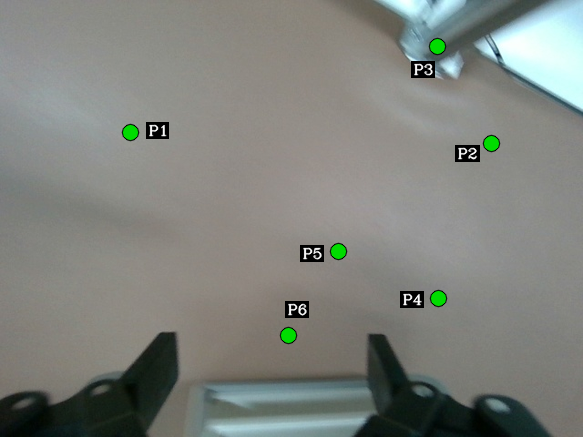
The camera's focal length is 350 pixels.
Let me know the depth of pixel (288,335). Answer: 0.450m.
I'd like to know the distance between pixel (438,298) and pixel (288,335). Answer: 0.213m.
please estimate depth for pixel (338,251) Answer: 0.451m.
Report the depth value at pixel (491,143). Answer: 0.476m.
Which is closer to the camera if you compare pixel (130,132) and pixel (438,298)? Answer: Pixel (130,132).
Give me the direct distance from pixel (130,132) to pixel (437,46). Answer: 0.362m.
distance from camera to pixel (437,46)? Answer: 0.403m.
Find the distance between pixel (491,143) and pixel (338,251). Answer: 0.257m.
